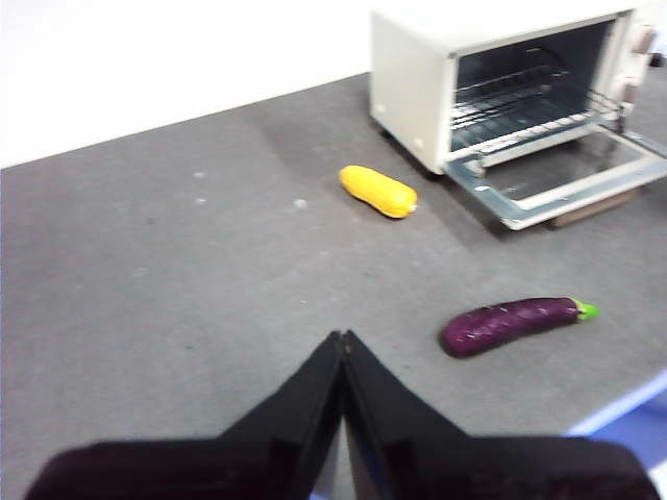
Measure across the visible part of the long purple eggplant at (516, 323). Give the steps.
Real size ≈ 3.6 cm
Edge pixels: (510, 301), (521, 336)
Size in the image = √((521 - 510)² + (336 - 301)²) = 37 px
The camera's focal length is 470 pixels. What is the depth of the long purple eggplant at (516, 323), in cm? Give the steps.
Distance from the camera = focal length · real size / size in the image = 470 · 3.6 / 37 = 45.7 cm
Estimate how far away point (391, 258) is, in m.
0.587
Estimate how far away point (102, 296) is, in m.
0.567
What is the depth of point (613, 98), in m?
0.712
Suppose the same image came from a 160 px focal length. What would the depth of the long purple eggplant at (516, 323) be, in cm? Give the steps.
Distance from the camera = focal length · real size / size in the image = 160 · 3.6 / 37 = 15.6 cm
